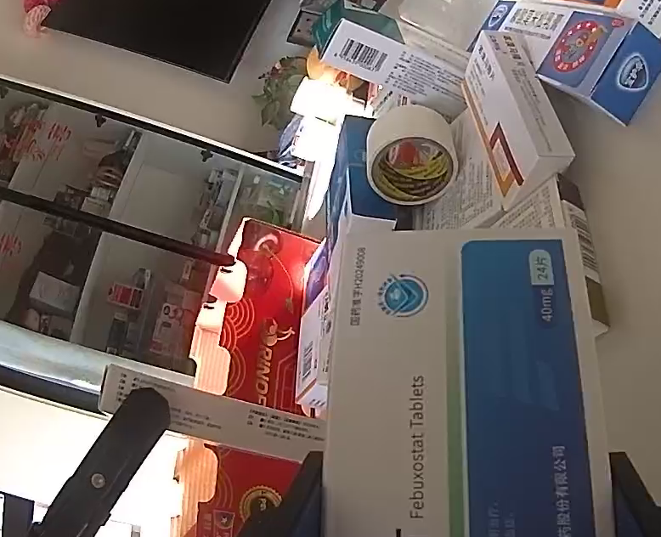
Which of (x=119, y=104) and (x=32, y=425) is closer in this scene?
(x=32, y=425)

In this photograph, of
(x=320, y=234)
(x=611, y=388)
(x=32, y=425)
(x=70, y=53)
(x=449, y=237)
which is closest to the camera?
(x=449, y=237)

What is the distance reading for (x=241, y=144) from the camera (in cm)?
241.9

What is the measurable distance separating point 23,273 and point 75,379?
26.74 inches

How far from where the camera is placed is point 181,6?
2481 millimetres

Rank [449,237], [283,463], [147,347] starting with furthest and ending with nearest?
[147,347] → [283,463] → [449,237]

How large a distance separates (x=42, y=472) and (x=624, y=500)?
1.480 meters

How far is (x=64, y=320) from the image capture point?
173.4 centimetres

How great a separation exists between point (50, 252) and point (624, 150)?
6.524 ft

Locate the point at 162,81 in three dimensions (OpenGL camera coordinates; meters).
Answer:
(-0.852, 0.899, -2.344)

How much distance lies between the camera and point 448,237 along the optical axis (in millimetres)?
130

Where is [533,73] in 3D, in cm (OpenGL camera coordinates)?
(8.9, 9.4, -22.0)

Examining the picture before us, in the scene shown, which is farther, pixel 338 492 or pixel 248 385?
pixel 248 385

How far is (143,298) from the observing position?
73.82 inches

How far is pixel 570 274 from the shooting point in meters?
0.116

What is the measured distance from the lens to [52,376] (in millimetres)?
1271

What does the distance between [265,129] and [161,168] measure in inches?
24.15

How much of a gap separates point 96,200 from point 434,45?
6.136 feet

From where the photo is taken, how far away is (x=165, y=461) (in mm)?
1345

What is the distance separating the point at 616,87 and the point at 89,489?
9.76 inches

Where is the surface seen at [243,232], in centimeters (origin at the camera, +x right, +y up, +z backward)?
(-7.9, 3.3, -46.4)

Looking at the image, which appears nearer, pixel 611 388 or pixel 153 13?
pixel 611 388

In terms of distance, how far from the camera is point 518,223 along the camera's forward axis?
0.719 feet
